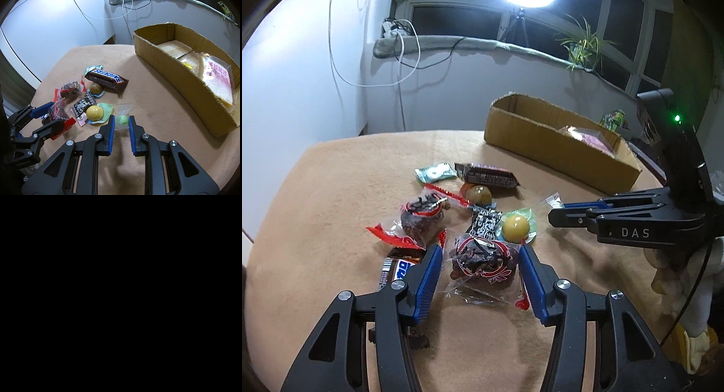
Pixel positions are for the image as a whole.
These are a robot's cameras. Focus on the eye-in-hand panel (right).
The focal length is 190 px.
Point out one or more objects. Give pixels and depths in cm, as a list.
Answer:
- tan-covered counter [331,211]: 15.4 cm
- dark snack cake [483,266]: 10.7 cm
- small green packet [435,172]: 21.6 cm

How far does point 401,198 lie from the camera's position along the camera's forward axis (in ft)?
0.61

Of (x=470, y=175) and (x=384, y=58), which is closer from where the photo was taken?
(x=470, y=175)

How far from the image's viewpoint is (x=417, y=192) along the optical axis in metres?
0.20

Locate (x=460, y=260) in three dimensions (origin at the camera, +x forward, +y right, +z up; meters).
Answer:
(0.107, -0.014, -0.039)

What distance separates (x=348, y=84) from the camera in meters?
0.37

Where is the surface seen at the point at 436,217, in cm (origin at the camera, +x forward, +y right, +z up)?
(15.0, -3.8, -1.7)

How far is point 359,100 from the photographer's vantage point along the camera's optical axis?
48.4 cm

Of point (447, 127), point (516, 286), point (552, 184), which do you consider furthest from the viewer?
point (447, 127)

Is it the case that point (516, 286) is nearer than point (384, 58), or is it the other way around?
point (516, 286)

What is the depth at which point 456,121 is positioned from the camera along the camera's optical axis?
27.37 inches

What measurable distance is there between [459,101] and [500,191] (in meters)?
0.56

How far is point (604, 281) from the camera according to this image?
0.15 m

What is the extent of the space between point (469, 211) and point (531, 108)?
30.2 centimetres

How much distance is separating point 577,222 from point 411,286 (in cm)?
13.8

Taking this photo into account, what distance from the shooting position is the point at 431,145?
0.27 meters

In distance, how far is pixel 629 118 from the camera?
0.83 m

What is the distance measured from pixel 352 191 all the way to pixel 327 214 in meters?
0.04
